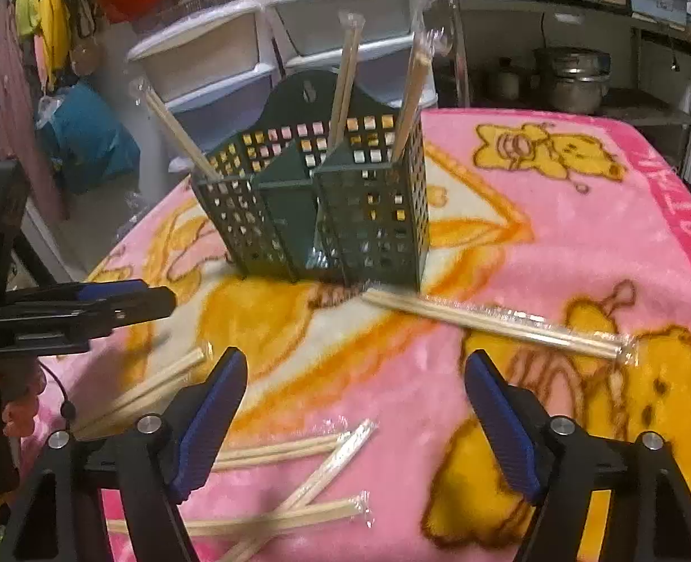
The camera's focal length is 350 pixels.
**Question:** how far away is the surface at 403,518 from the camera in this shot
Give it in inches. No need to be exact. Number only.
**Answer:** 6

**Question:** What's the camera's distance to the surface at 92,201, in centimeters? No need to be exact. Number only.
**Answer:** 101

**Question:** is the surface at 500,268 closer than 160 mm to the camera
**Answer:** no

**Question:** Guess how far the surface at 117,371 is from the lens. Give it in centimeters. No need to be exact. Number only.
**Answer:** 27

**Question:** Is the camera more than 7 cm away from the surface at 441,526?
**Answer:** yes

